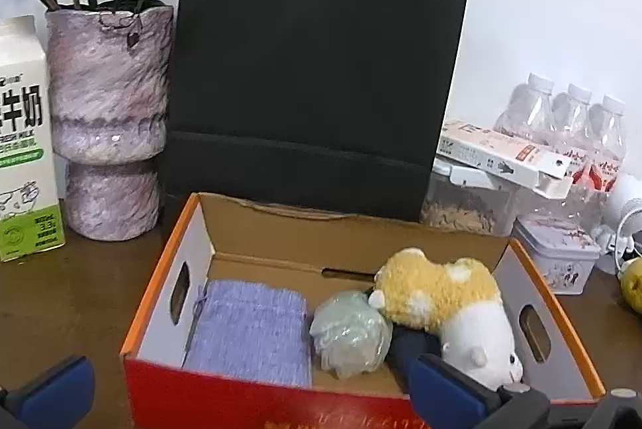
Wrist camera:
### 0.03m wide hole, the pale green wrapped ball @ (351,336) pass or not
no

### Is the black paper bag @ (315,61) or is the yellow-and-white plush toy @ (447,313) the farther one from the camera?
the black paper bag

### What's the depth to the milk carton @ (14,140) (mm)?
~406mm

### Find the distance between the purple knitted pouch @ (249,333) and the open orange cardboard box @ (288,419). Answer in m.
~0.113m

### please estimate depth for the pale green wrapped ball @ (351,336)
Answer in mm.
~339mm

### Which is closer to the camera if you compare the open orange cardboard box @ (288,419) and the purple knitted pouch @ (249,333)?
the open orange cardboard box

